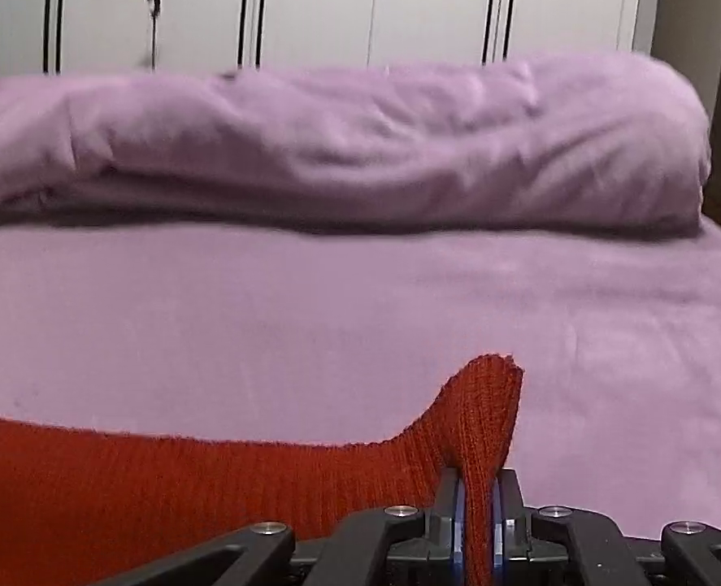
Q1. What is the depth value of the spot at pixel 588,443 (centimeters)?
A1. 28.4 centimeters

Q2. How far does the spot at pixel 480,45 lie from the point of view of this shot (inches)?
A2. 71.1 inches

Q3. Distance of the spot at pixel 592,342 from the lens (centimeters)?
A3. 38.6 centimeters

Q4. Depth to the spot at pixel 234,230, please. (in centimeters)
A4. 62.3 centimeters

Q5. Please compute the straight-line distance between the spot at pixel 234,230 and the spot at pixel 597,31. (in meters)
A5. 1.607 meters

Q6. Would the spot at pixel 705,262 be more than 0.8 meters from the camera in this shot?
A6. no

